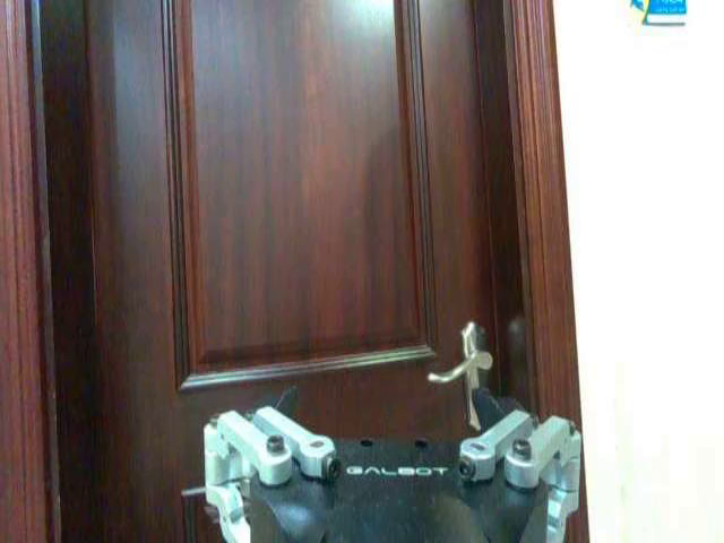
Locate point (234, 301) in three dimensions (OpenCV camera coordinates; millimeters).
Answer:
(-220, 34, 604)

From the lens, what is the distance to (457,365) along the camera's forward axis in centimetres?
65.5

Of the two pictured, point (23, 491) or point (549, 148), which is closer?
point (23, 491)

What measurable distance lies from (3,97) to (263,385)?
1.445 ft

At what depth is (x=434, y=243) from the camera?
661 millimetres

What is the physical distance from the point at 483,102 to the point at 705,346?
1.618 feet

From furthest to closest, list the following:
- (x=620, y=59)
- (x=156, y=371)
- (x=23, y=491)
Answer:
(x=620, y=59) > (x=156, y=371) > (x=23, y=491)

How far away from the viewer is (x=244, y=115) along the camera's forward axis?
0.62 metres

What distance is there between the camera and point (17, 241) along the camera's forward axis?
1.518 feet

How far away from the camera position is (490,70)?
651mm

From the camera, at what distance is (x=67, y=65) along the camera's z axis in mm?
534

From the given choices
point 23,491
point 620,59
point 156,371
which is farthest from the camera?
point 620,59

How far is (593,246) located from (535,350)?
0.553ft

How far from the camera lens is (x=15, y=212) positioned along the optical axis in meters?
0.46

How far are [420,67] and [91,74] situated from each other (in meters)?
0.55

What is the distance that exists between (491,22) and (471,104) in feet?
0.35

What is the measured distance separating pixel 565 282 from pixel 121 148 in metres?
0.72

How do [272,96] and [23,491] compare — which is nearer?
[23,491]

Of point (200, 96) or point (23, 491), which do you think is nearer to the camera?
point (23, 491)

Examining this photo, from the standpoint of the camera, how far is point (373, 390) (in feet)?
2.07

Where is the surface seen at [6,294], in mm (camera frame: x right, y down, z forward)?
(-451, 20, 456)

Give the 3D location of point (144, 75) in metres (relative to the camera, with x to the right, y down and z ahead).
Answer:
(-0.367, -0.243, 0.598)

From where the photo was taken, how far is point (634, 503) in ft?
1.95
